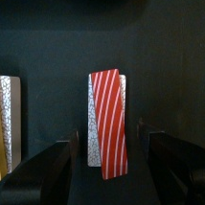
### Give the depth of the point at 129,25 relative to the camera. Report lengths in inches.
The point at 129,25 sits about 5.2 in away.

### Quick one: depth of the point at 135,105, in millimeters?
138 mm from the camera.

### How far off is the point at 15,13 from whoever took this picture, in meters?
The camera is 0.124 m from the point at 15,13.

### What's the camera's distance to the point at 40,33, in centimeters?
Estimated at 12.7 cm.

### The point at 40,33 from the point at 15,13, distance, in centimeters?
Estimated: 2.2 cm.

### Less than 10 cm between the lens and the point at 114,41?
no

